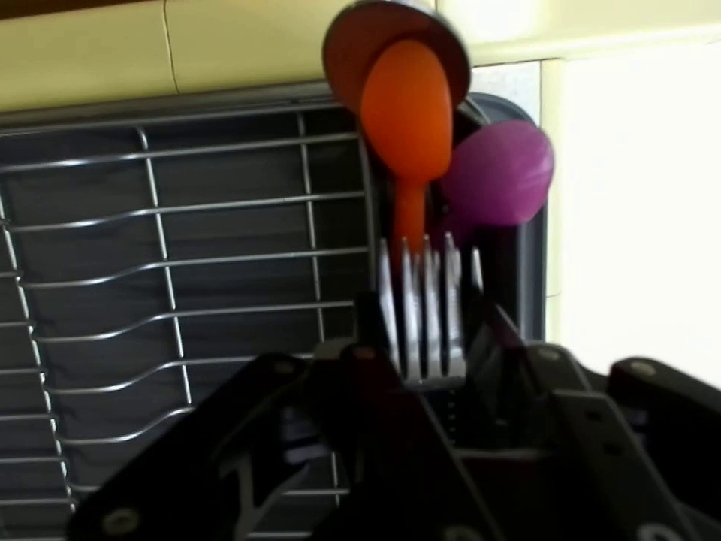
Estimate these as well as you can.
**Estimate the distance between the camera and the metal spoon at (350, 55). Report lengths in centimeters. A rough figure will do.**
The z-distance from the camera to the metal spoon at (350, 55) is 15 cm.

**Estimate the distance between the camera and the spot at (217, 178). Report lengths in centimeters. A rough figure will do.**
The z-distance from the camera to the spot at (217, 178) is 30 cm.

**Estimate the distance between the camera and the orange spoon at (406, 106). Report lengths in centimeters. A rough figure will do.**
The z-distance from the camera to the orange spoon at (406, 106) is 16 cm.

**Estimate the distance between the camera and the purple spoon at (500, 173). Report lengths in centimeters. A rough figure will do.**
The z-distance from the camera to the purple spoon at (500, 173) is 17 cm.

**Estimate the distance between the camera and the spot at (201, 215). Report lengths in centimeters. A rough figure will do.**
The z-distance from the camera to the spot at (201, 215) is 31 cm.

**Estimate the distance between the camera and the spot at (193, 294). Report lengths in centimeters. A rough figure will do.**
The z-distance from the camera to the spot at (193, 294) is 32 cm.

